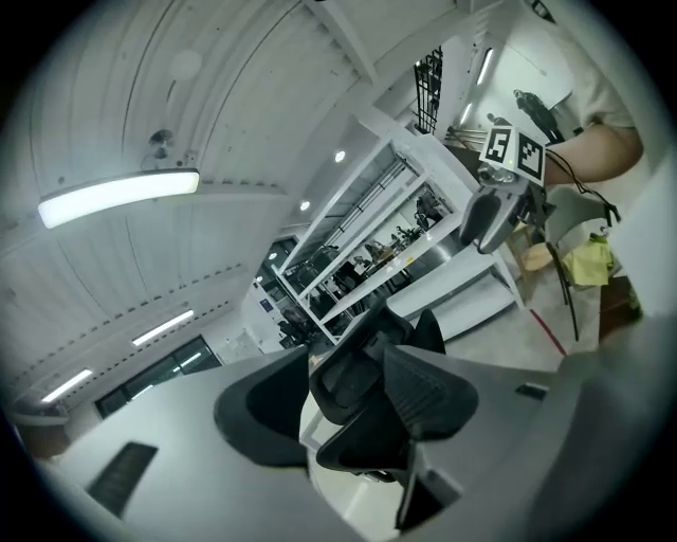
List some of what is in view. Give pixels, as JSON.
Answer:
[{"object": "chair", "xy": [364, 392]}]

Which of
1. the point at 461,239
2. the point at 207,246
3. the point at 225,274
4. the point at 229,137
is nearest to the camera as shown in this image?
the point at 461,239

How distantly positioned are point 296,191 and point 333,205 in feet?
3.720

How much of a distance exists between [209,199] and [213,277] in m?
2.005

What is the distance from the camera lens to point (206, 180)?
1.255 meters

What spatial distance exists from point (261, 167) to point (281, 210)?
0.850 metres

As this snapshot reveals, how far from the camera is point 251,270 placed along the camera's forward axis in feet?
11.298

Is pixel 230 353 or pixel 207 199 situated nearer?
pixel 207 199

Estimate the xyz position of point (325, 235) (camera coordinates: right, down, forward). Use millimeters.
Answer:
(-218, -489, 2211)

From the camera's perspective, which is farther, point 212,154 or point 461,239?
point 212,154

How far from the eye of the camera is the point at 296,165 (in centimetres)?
207.5

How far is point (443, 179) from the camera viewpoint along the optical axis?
1.313m

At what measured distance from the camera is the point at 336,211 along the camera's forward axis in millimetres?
1743

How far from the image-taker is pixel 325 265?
191.2 cm

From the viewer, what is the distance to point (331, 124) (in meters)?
1.765

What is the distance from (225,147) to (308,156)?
122.7 cm

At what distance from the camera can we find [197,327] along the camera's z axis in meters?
3.327

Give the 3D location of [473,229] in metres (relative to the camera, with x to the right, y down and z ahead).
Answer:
(0.248, -0.077, 0.243)
